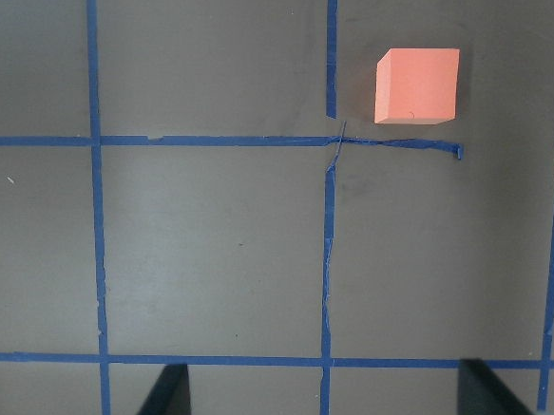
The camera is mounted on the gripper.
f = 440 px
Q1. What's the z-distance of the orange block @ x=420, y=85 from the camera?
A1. about 38.7 cm

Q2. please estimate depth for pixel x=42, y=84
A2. about 46.4 cm

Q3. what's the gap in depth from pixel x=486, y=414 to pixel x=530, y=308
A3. about 34.1 cm

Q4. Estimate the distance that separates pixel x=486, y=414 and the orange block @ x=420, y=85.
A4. about 31.9 cm

